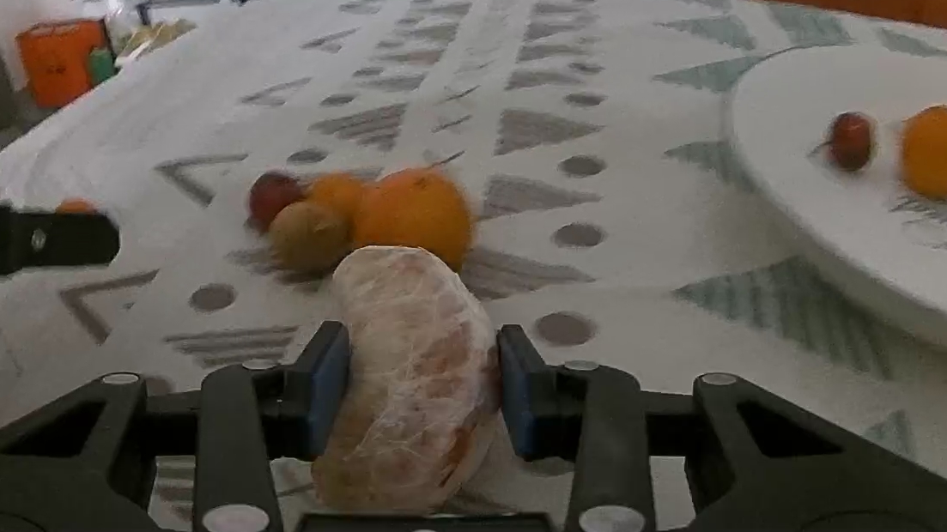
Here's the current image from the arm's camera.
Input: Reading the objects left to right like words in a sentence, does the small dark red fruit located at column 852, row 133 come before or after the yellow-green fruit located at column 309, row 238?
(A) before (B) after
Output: (B)
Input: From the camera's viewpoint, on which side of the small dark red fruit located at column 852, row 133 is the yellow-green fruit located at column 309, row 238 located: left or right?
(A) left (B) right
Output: (A)
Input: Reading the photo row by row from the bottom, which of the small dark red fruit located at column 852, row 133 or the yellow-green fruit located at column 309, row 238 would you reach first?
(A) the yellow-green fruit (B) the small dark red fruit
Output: (A)
